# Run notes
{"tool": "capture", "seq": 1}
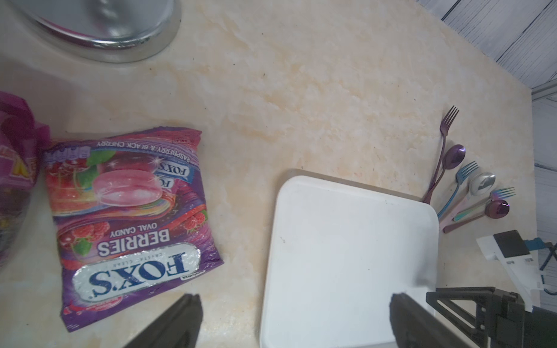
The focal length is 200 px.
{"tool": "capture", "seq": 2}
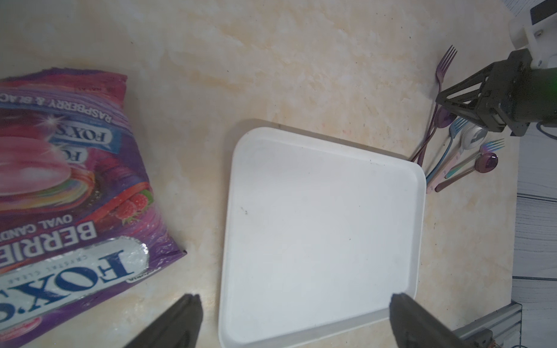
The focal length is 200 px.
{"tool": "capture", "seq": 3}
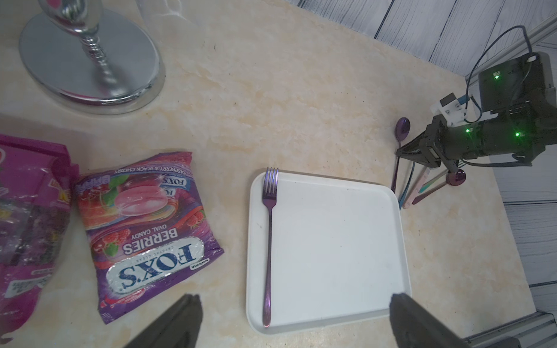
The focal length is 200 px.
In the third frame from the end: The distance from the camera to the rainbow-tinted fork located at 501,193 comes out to 448 millimeters.
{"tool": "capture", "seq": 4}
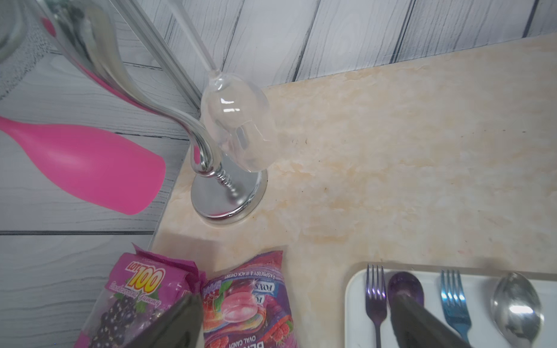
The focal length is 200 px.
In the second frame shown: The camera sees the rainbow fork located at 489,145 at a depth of 438 millimeters.
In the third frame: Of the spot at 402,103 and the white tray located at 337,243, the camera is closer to the white tray located at 337,243.
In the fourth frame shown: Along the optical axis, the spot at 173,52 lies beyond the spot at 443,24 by 138 millimeters.
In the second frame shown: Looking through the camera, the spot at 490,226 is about 445 millimeters away.
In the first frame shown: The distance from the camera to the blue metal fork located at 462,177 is 403 millimeters.
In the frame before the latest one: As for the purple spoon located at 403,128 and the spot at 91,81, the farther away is the purple spoon located at 403,128.
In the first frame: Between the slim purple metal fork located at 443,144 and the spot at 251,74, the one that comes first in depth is the spot at 251,74.
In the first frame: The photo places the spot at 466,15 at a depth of 459 millimeters.
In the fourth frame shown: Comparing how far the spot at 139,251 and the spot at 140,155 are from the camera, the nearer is the spot at 140,155.
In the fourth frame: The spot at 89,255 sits 340 millimeters from the camera.
